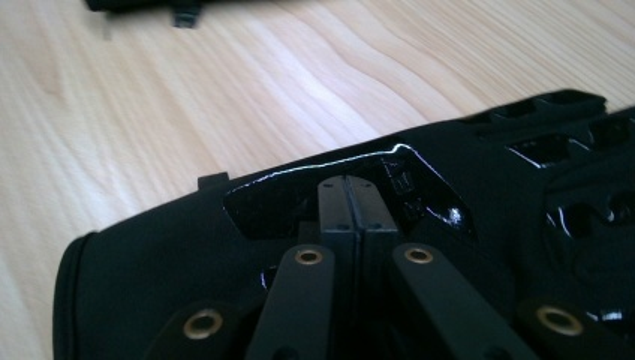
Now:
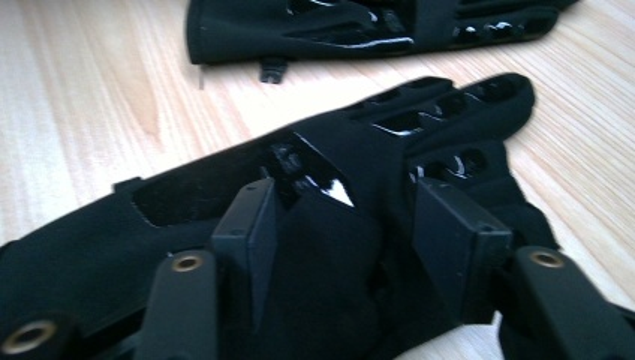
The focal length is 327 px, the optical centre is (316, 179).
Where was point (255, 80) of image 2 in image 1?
[167, 25]
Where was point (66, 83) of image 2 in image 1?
out of view
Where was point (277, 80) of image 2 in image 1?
[191, 23]
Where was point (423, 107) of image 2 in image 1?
moved
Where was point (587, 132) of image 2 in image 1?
[519, 55]
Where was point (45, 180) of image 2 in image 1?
out of view
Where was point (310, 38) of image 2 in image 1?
out of view
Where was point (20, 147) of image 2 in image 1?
out of view
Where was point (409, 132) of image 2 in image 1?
moved
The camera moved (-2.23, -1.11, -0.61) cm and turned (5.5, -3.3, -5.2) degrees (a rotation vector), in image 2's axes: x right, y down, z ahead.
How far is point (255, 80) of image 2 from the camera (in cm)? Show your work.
Same point in image 1: (167, 25)
Lens distortion: small
With the camera's turn undone = (167, 25) rotated by (-5.5, 3.3, 5.2) degrees = (207, 54)
Parallax in x = 207 − 255 = -48 px
Pixels from centre = 207 − 316 = -109 px
Depth = (focal length × move right − pixels from centre × move ahead) ÷ parallax = (327 × (-2.23) − (-109) × (-0.61)) ÷ (-48) = (-729.21 − 66.49) ÷ (-48) = -795.7 ÷ (-48) = 16.6 cm
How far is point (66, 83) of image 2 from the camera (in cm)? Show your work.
Same point in image 1: out of view, so can't triangulate
Depth ≈ 16.4 cm
